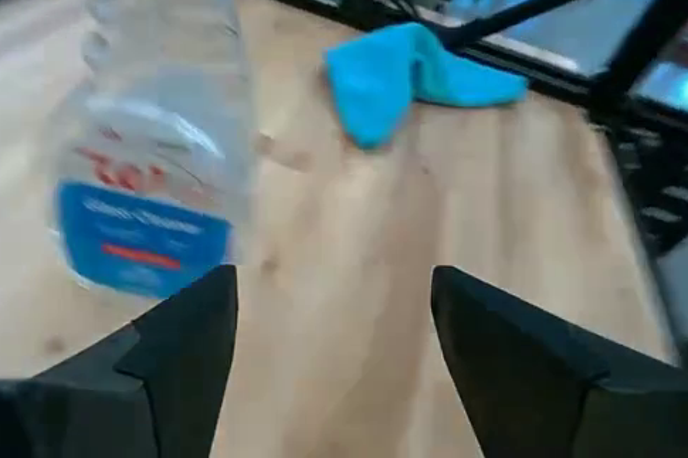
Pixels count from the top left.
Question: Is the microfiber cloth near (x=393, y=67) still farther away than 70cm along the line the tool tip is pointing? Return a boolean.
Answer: False

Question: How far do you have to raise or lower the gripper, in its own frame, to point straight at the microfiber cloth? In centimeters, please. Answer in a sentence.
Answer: You need 2.9cm up.

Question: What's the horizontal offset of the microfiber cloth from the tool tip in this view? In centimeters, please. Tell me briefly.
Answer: About 9.2cm right, I think.

